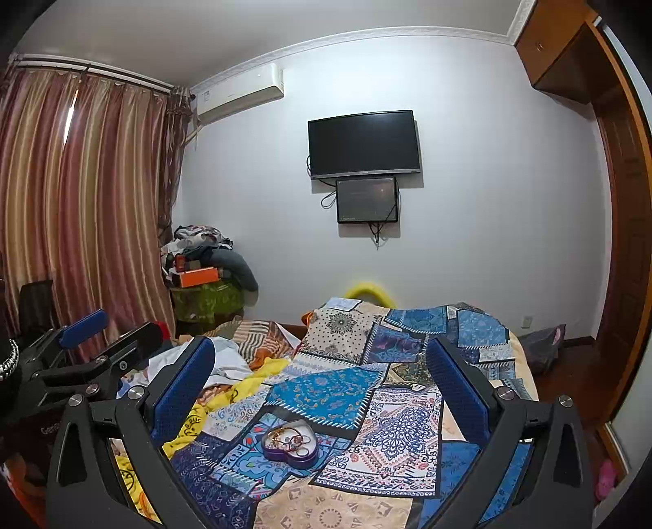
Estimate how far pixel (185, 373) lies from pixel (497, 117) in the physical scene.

202.9 centimetres.

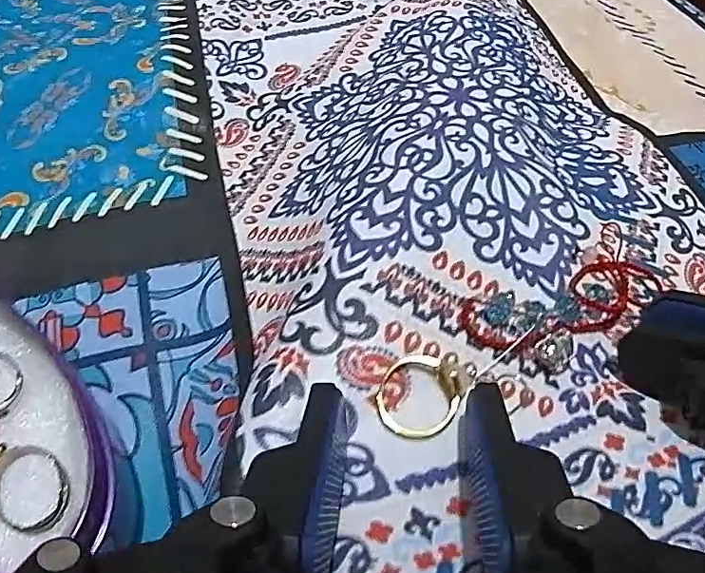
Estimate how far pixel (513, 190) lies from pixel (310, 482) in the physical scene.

10.8 centimetres.

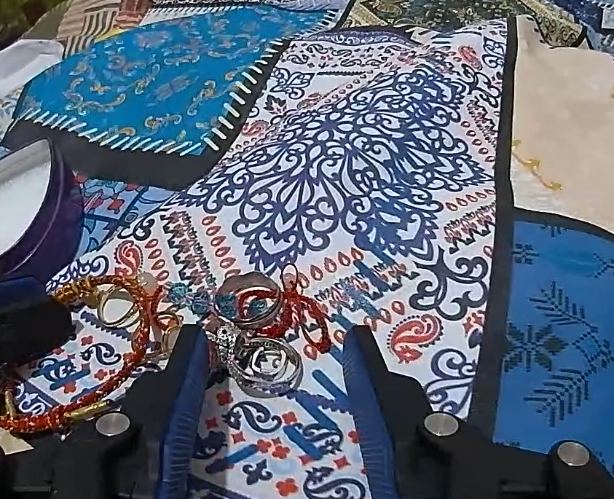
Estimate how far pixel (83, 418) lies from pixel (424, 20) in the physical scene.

40.1 centimetres.

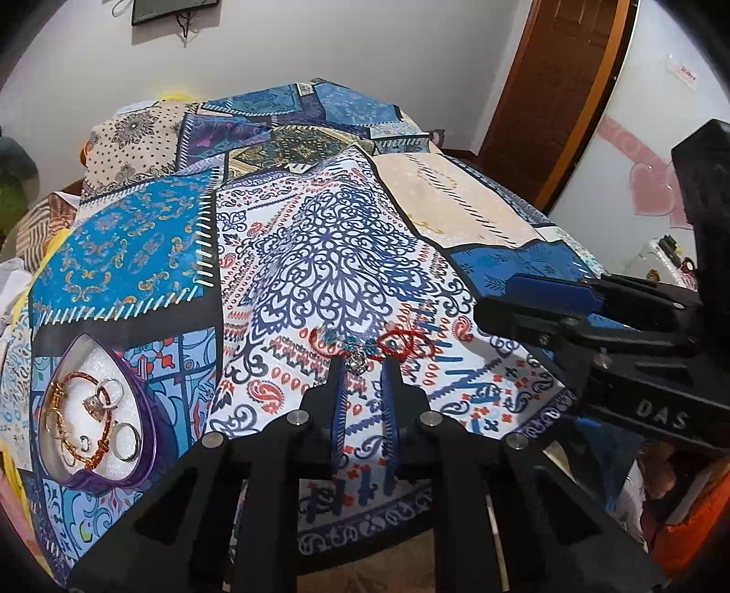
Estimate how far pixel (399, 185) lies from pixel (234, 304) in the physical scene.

19.2 centimetres.

